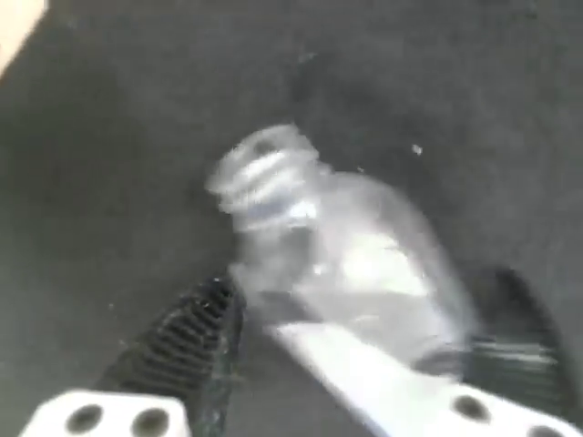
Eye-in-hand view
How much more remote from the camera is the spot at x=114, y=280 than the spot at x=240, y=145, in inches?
0.9 in.
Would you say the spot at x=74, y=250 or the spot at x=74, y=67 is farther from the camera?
The spot at x=74, y=250.
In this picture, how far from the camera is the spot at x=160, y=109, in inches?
3.8 in.
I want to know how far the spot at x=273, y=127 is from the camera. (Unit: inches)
4.0 in.
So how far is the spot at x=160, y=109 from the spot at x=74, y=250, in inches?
2.0 in.
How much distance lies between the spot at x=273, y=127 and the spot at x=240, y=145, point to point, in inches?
0.4 in.
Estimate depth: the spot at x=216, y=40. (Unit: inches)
3.5 in.
